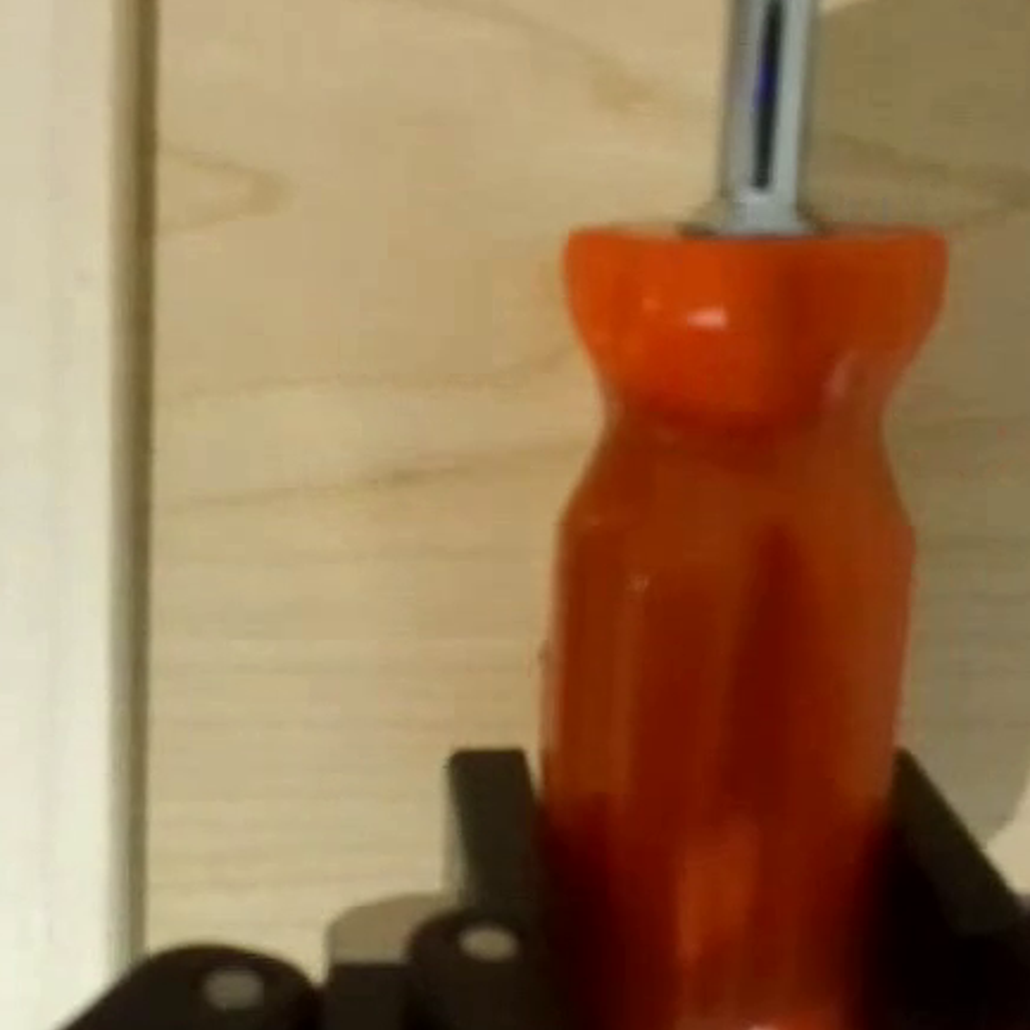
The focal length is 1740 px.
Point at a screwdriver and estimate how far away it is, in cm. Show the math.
Pixel: (736, 543)
Edge pixels: (575, 490), (909, 525)
Size in the image = √((909 − 575)² + (525 − 490)²) = 336 px
Physical size ≈ 2.7 cm
Distance from the camera = focal length × physical size ÷ size in the image = 1740 × 2.7 ÷ 336 = 14.0 cm
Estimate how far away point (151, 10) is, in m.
0.153
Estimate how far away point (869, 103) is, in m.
0.157
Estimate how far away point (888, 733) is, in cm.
14.4
